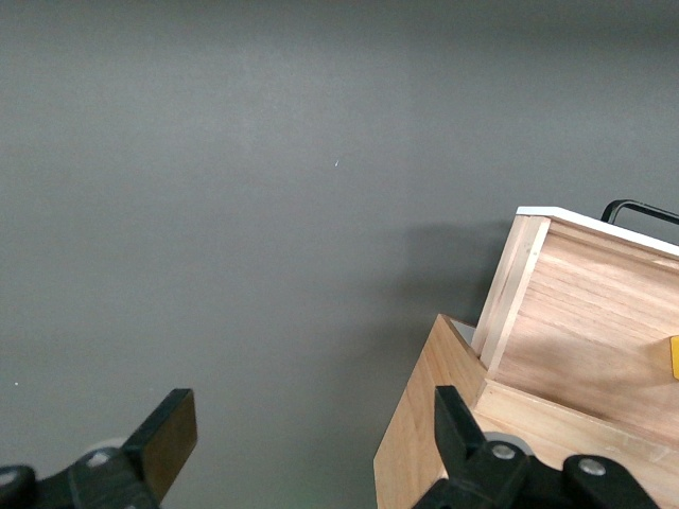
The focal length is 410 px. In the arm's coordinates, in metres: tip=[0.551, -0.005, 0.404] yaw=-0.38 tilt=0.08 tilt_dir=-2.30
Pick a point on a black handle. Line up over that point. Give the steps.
Black handle: pixel (613, 207)
Going straight down, the gripper lands at: (343, 255)
Offset right in the image ≈ 0.286 m
Offset up in the image ≈ 0.067 m
Image right, in the arm's axes = (cos(yaw), sin(yaw)) = (cos(-0.38), sin(-0.38)) = (0.929, -0.371)
Image up, in the arm's axes = (-sin(yaw), cos(yaw)) = (0.371, 0.929)
Move = offset right × image right + offset up × image up = 0.286 × (0.929, -0.371) + 0.067 × (0.371, 0.929) = (0.291, -0.044) m
Target = tip + move = (0.551, -0.005) + (0.291, -0.044) = (0.842, -0.049) m
Length of the move = √(0.291² + (-0.044)²) = 0.294 m
Lined up before the move (within 0.02 m)? 0.294 ≥ 0.02, so no
